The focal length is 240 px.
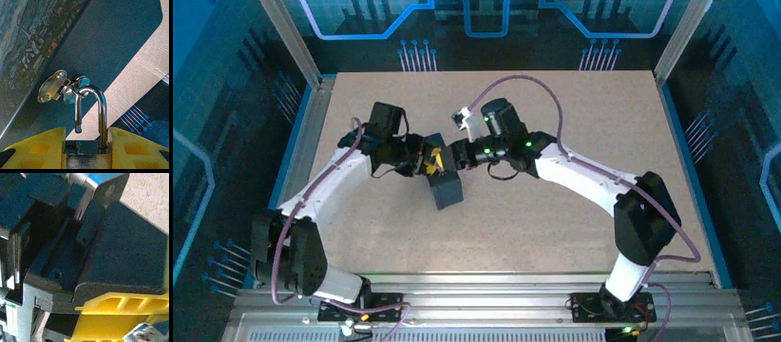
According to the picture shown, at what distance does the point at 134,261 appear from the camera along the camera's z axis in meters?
0.101

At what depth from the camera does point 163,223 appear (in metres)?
0.367

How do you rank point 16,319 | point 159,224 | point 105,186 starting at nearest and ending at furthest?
1. point 16,319
2. point 105,186
3. point 159,224

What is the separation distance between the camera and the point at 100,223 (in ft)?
0.389

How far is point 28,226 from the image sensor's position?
90 mm

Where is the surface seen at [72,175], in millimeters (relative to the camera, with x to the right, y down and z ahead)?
(-7, -52, 156)

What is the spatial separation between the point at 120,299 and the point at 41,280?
3.6cm

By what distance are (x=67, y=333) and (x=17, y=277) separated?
0.048 m

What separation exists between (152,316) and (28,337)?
6.7cm

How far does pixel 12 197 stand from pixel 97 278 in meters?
0.044

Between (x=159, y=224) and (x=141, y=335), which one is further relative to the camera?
(x=159, y=224)

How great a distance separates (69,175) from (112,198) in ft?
0.127

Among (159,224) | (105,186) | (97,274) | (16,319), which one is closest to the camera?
(97,274)

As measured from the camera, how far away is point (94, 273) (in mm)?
91

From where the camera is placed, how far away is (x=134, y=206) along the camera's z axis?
1.401ft

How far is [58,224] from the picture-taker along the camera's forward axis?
10.6cm

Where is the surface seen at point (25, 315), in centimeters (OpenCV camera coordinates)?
(-2.7, 2.7, 10.9)

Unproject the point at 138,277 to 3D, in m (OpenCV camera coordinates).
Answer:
(0.022, 0.008, 0.095)

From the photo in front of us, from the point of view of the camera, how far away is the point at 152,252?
108 millimetres

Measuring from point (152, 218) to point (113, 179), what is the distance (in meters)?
0.243

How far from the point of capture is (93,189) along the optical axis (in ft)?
0.505

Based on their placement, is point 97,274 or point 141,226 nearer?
point 97,274

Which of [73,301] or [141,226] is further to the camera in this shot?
[141,226]
